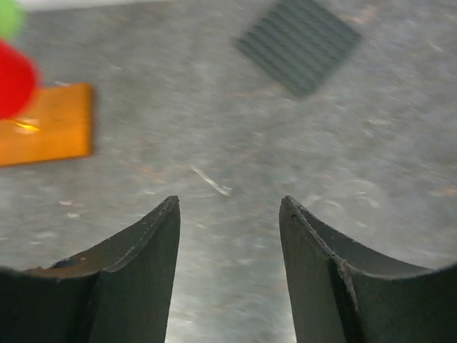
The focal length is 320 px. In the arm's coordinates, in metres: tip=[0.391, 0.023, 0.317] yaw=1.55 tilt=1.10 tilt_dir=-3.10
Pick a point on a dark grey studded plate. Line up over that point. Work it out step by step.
Dark grey studded plate: at (299, 42)
Going straight down, the gripper lands at: (260, 222)
Error right in the image ≈ 0.063 m
Error up in the image ≈ 0.261 m
Image right, in the arm's axes = (cos(yaw), sin(yaw)) = (cos(1.55), sin(1.55)) = (0.021, 1.000)
Image up, in the arm's axes = (-sin(yaw), cos(yaw)) = (-1.000, 0.021)
Move = error right * image right + error up * image up = 0.063 * (0.021, 1.000) + 0.261 * (-1.000, 0.021) = (-0.260, 0.068) m
New position = tip + move = (0.391, 0.023) + (-0.260, 0.068) = (0.131, 0.091) m
Length of the move = sqrt((-0.260)^2 + 0.068^2) = 0.269 m
Already lined up (within 0.02 m)? 0.269 >= 0.02, so no
